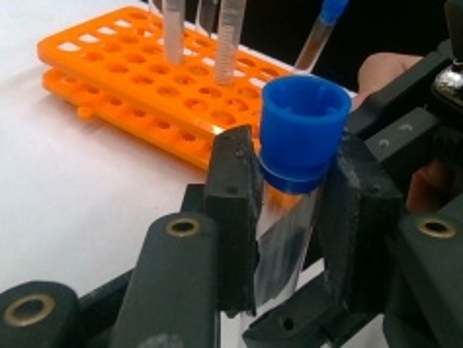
Looking at this image, is the orange rack at x=161, y=98 placed to the right or the left of the blue cap at x=307, y=102? left
If the blue cap at x=307, y=102 is the reference, is the orange rack at x=161, y=98 farther from the camera or closer? farther
If the fingers spread to 4 cm, is the blue cap at x=307, y=102 narrow enough for them? Answer yes or no. yes
